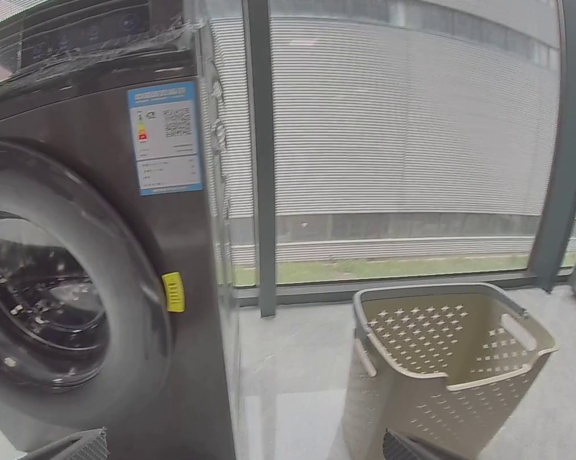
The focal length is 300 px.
Check if the point at (x=22, y=188) is closer to camera than the point at (x=263, y=130).
yes
dist the point at (x=86, y=244) to the point at (x=330, y=401)? A rough figure will do.
0.71 metres
Find the distance between the point at (x=281, y=436) and the point at (x=22, y=188). A rough figure will do.
0.72 metres
Please verify whether the lens is less than 0.42 metres from the point at (x=330, y=401).
no
From this vantage point, how far off is the point at (x=375, y=85)? A rough figure will do.
1.04 metres
Compute the norm of the vector from the point at (x=263, y=130) to the point at (x=14, y=62). A rough figure will do.
0.71 metres
How much distance separates the camera from the point at (x=281, y=436)? A rough figure will do.
0.60 metres
